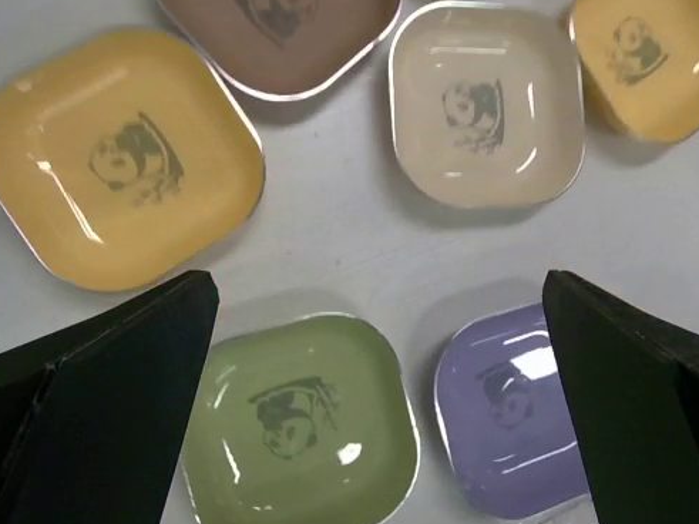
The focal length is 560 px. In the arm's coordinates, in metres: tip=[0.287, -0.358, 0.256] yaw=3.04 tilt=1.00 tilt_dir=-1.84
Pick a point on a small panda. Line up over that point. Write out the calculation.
Small panda: at (278, 4)
Spot straight below the gripper: (303, 277)
Gap right in the image ≈ -0.019 m
Gap up in the image ≈ 0.188 m
Image right, in the arm's axes = (cos(yaw), sin(yaw)) = (cos(3.04), sin(3.04)) = (-0.995, 0.101)
Image up, in the arm's axes = (-sin(yaw), cos(yaw)) = (-0.101, -0.995)
Move = gap right × image right + gap up × image up = -0.019 × (-0.995, 0.101) + 0.188 × (-0.101, -0.995) = (0.000, -0.189) m
Target = tip + move = (0.287, -0.358) + (0.000, -0.189) = (0.287, -0.547) m
Length of the move = √(0.000² + (-0.189)²) = 0.189 m
Lined up already (within 0.02 m)? 0.189 ≥ 0.02, so no
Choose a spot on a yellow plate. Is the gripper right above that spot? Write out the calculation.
Yellow plate: at (120, 158)
Spot straight below the gripper: (303, 277)
Gap right in the image ≈ -0.117 m
Gap up in the image ≈ 0.076 m
Image right, in the arm's axes = (cos(yaw), sin(yaw)) = (cos(3.04), sin(3.04)) = (-0.995, 0.101)
Image up, in the arm's axes = (-sin(yaw), cos(yaw)) = (-0.101, -0.995)
Move = gap right × image right + gap up × image up = -0.117 × (-0.995, 0.101) + 0.076 × (-0.101, -0.995) = (0.109, -0.087) m
Target = tip + move = (0.287, -0.358) + (0.109, -0.087) = (0.396, -0.445) m
Length of the move = √(0.109² + (-0.087)²) = 0.139 m
Lined up (within 0.02 m)? 0.139 ≥ 0.02, so no
